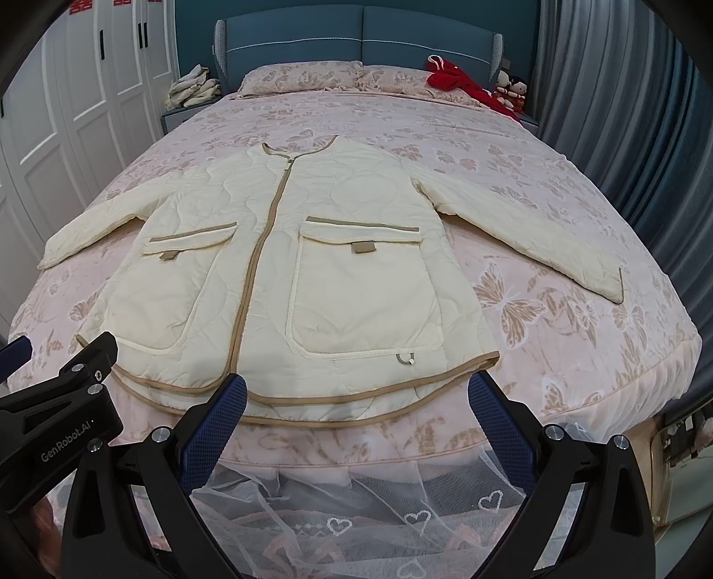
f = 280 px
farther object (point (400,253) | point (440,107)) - Point (440,107)
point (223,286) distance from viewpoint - 240 millimeters
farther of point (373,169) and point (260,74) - Point (260,74)
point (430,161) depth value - 599 millimeters
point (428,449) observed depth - 231 millimeters
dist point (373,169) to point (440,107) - 1024 millimeters
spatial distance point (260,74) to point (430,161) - 1236 millimeters
